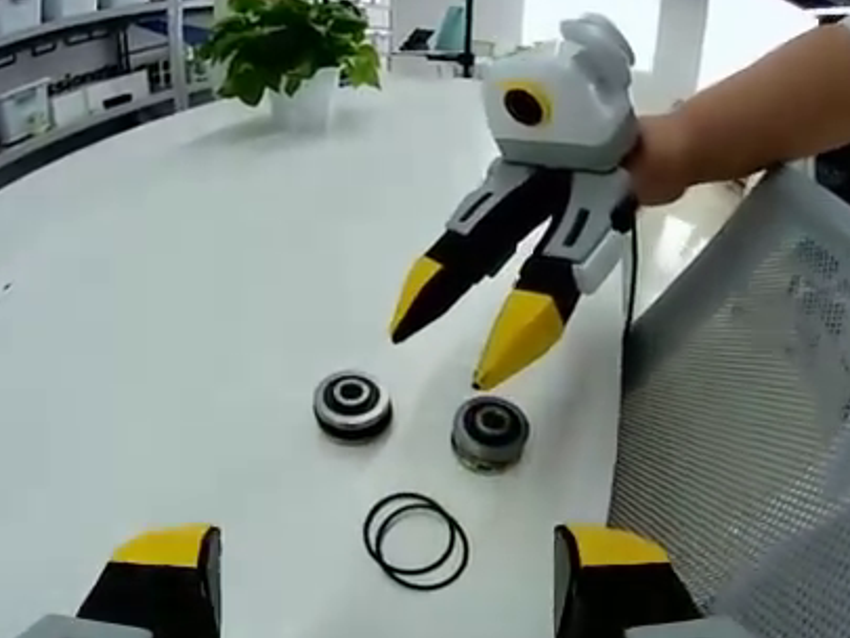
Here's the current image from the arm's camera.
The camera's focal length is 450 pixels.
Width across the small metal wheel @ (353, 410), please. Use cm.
4.2 cm
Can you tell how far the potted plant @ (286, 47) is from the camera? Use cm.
67.0 cm
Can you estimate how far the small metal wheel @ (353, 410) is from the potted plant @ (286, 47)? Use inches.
28.9 in
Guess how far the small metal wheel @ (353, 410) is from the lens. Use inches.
9.3 in
